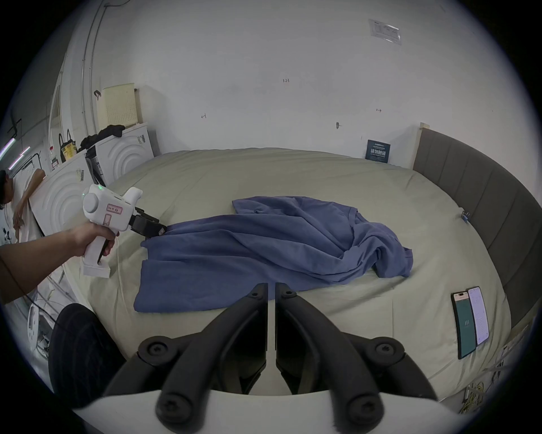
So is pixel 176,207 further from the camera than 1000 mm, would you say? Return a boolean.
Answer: False
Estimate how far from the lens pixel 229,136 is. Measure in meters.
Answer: 1.080 m
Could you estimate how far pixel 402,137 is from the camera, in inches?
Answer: 29.9 in
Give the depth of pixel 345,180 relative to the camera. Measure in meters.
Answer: 0.562 m
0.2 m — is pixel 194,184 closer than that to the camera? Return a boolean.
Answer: False
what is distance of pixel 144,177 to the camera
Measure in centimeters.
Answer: 71.9 cm
